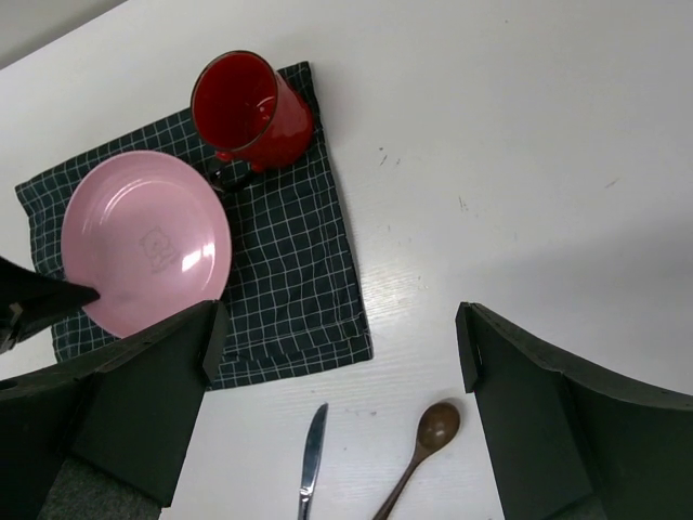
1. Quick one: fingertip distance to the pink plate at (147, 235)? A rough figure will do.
Close to 0.38 meters.
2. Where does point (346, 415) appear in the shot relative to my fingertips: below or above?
In the shot, point (346, 415) is below the fingertips.
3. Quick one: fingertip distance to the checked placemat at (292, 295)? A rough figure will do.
Close to 0.29 meters.
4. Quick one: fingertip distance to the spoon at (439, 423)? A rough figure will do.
Close to 0.26 meters.
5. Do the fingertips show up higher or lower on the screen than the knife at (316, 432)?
In the frame, the fingertips appear higher than the knife at (316, 432).
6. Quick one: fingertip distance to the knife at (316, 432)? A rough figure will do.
Close to 0.32 meters.
